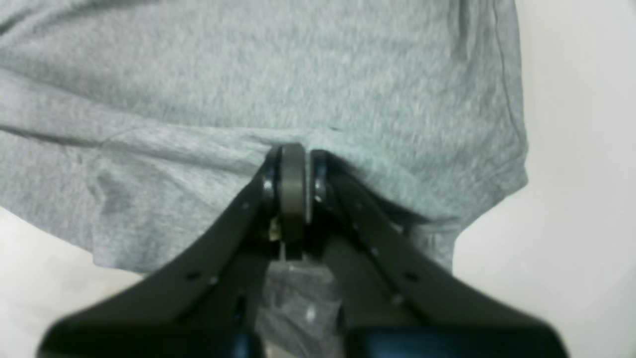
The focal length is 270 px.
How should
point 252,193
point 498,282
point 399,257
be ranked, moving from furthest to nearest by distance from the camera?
point 498,282 > point 252,193 > point 399,257

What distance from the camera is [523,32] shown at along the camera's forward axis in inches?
7.95

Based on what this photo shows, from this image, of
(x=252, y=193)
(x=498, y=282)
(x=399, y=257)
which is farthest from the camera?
(x=498, y=282)

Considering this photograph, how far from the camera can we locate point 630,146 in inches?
7.54

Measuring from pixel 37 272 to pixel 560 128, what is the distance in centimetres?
39.0

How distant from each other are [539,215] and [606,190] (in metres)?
0.052

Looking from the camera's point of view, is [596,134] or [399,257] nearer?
[399,257]

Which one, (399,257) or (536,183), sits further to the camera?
(536,183)

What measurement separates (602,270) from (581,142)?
0.089m

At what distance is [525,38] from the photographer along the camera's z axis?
0.202 metres

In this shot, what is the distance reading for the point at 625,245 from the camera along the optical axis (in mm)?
184

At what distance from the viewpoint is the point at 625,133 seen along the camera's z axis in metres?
0.193

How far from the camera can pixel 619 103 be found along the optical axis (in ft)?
0.640

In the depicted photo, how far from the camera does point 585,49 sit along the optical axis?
20.0cm

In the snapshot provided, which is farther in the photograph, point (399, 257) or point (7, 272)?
point (7, 272)

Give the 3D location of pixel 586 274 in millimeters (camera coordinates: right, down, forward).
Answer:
(183, 65, 183)

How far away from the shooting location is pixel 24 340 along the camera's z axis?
187mm

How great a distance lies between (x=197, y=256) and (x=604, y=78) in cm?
29.0

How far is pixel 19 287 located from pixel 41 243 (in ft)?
0.112

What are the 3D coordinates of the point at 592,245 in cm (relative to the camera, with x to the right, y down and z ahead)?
(18.9, 4.6, 18.5)

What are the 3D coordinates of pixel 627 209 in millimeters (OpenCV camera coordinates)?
(217, 21, 186)

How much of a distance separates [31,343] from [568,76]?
432mm

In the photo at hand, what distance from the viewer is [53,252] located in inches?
7.57
